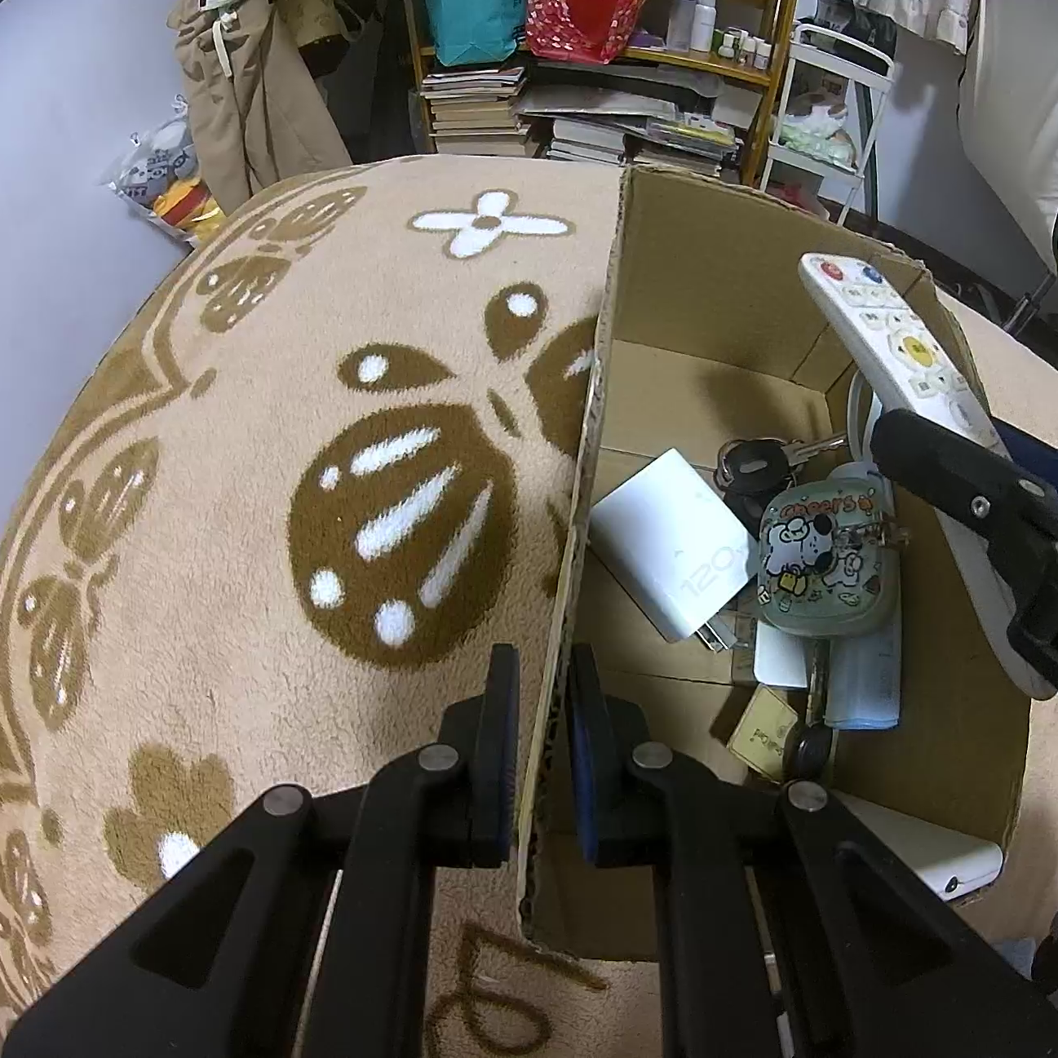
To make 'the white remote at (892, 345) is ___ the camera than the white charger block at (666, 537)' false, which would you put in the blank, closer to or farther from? farther from
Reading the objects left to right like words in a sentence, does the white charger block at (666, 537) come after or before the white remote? before
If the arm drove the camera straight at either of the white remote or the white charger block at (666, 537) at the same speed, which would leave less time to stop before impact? the white remote
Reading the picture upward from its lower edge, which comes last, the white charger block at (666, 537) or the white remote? the white remote
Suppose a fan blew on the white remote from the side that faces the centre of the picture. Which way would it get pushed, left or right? right
